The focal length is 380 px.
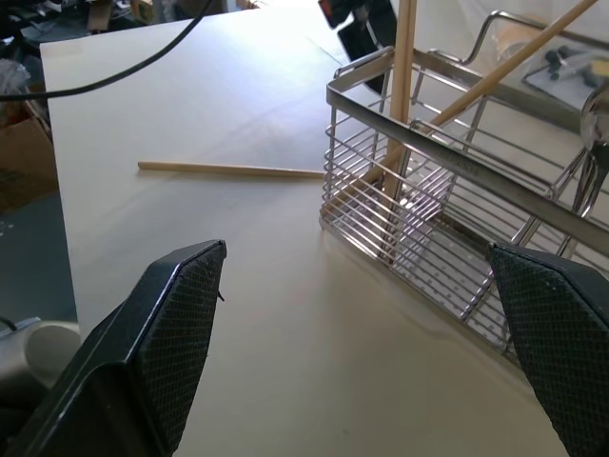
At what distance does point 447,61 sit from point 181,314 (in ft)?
0.81

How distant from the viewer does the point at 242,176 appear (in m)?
0.38

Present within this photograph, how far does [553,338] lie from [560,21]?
0.20m

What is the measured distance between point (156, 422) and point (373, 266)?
26.3 centimetres

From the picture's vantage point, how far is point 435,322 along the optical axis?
0.28 m

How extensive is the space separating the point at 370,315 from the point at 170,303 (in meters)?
0.23

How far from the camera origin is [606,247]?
14.7 centimetres

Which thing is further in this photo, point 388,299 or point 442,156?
point 388,299

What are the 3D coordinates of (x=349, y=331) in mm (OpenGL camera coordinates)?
(37, -76, -273)

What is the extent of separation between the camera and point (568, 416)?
0.07 metres

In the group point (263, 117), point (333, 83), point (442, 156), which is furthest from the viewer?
point (263, 117)

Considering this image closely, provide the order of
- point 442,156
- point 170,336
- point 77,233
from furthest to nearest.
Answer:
point 77,233, point 442,156, point 170,336

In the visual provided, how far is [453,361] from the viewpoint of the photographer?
259 mm

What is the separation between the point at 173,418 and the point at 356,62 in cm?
24.0

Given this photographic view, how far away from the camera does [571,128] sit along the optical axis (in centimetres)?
20.0

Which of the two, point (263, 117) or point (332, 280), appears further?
point (263, 117)

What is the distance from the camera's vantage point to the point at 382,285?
0.30m

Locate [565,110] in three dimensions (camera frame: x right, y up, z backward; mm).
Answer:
(142, 63, -198)

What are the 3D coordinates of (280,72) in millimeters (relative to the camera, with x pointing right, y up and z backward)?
(-28, 221, -534)

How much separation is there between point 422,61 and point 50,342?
437 mm

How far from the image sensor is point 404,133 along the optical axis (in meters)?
0.19

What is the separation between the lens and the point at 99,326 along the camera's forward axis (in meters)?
0.06
